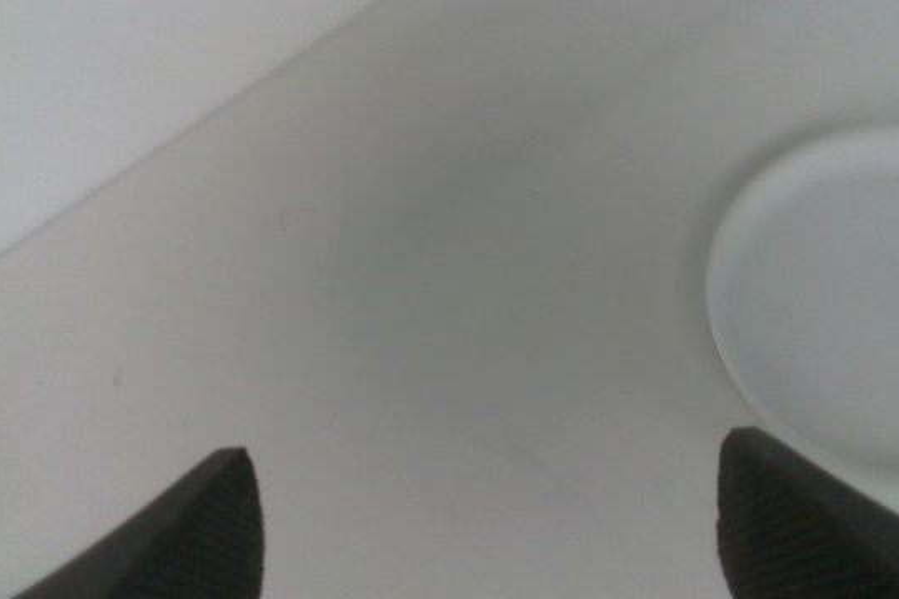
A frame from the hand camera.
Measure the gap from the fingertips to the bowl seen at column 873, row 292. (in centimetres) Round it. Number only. 33
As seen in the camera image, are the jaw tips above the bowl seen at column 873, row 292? no
